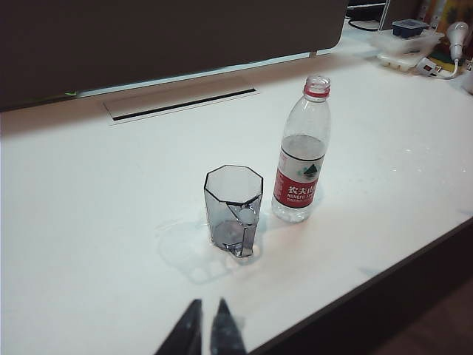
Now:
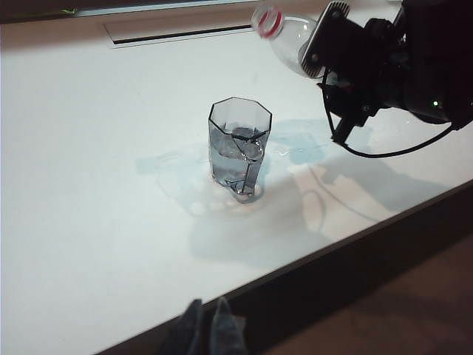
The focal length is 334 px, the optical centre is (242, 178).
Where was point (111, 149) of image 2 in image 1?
[113, 222]
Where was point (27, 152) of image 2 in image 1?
[33, 232]
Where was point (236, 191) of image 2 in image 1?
[235, 254]
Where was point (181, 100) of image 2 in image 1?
[178, 167]
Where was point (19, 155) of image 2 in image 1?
[25, 235]
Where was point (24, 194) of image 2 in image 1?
[29, 274]
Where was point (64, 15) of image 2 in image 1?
[67, 97]
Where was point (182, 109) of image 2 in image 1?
[180, 177]
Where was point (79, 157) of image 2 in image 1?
[82, 232]
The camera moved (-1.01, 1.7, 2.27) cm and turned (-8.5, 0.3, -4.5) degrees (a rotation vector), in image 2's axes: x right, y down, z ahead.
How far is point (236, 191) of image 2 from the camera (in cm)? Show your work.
Match in image 1: (235, 254)
Lens distortion: small
Corrected for the turn = (235, 254) rotated by (8.5, -0.3, 4.5) degrees = (230, 202)
Disparity in y = 202 − 191 = 11 px
Pixels from centre = 202 − 178 = 24 px
Depth = (focal length × move down − pixels from centre × move ahead) / disparity = (334 × 1.7 − 24 × 2.27) / 11 = (567.8 − 54.48) / 11 = 513.32 / 11 = 46.7 cm
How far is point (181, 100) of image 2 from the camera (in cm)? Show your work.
Match in image 1: (178, 167)
Lens distortion: small
Corrected for the turn = (178, 167) rotated by (8.5, -0.3, 4.5) degrees = (178, 112)
Disparity in y = 112 − 100 = 12 px
Pixels from centre = 112 − 178 = -66 px
Depth = (focal length × move down − pixels from centre × move ahead) / disparity = (334 × 1.7 − (-66) × 2.27) / 12 = (567.8 − (-149.82)) / 12 = 717.62 / 12 = 59.8 cm
